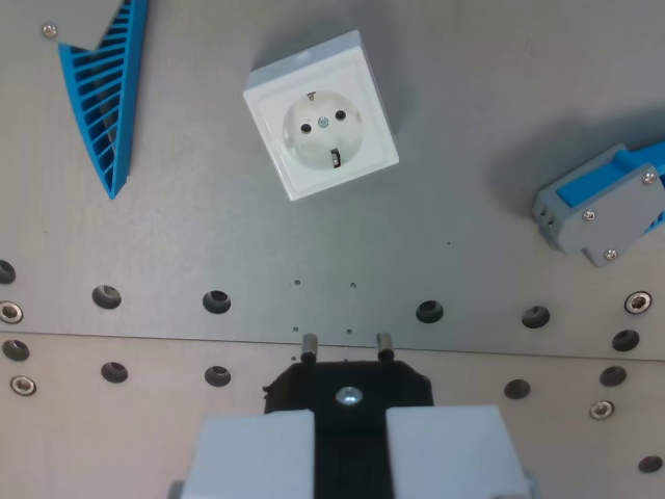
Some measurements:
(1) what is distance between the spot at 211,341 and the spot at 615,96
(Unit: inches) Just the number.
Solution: 11.5
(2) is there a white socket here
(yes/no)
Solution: Yes
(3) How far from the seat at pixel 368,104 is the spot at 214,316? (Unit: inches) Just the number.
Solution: No seat visible
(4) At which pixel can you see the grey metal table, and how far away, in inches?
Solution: 208,229, 15.3 inches
